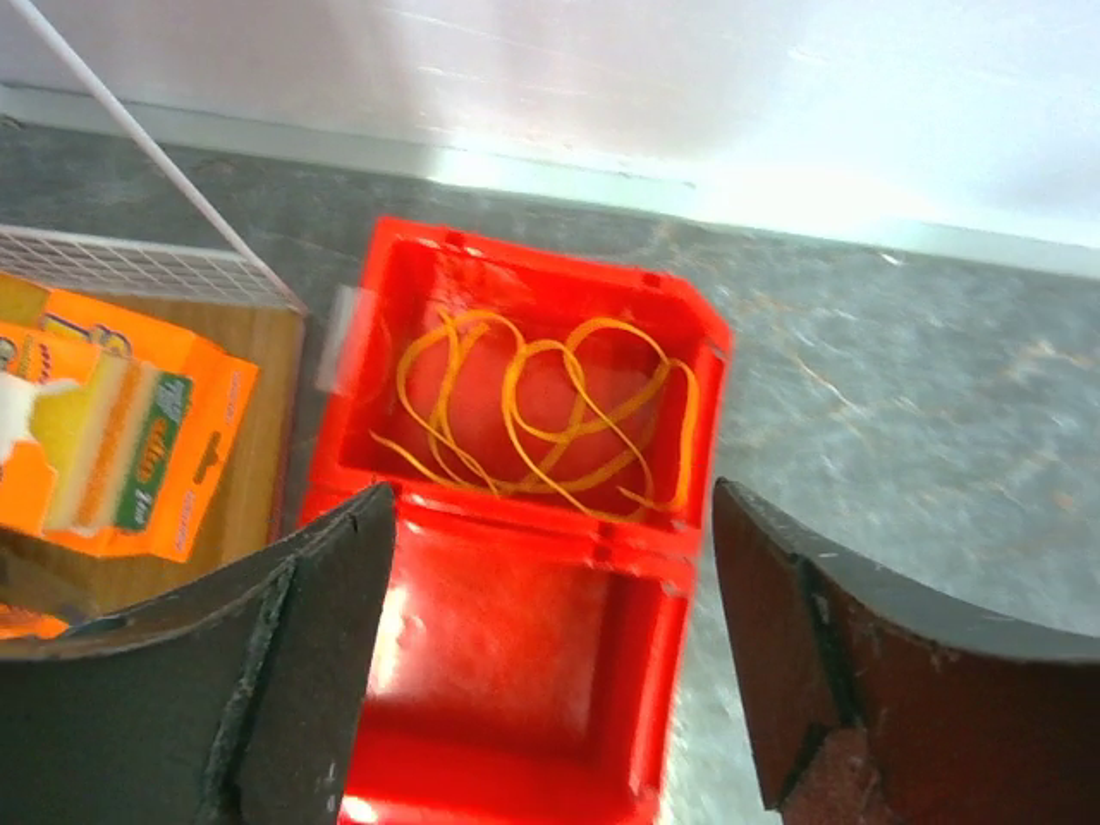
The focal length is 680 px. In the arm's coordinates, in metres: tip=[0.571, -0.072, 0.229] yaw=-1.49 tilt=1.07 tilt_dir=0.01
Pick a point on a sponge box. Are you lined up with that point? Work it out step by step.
Sponge box: pixel (124, 404)
Spot straight below the gripper: (515, 525)
Error right in the picture ≈ -0.158 m
Error up in the picture ≈ 0.049 m
Picture right, in the arm's axes = (cos(yaw), sin(yaw)) = (cos(-1.49), sin(-1.49)) = (0.081, -0.997)
Picture up, in the arm's axes = (-sin(yaw), cos(yaw)) = (0.997, 0.081)
Move = error right · picture right + error up · picture up = -0.158 · (0.081, -0.997) + 0.049 · (0.997, 0.081) = (0.036, 0.161) m
Target = tip + move = (0.571, -0.072) + (0.036, 0.161) = (0.607, 0.089) m
Distance to move = √(0.036² + 0.161²) = 0.165 m
Lined up (within 0.02 m)? 0.165 ≥ 0.02, so no
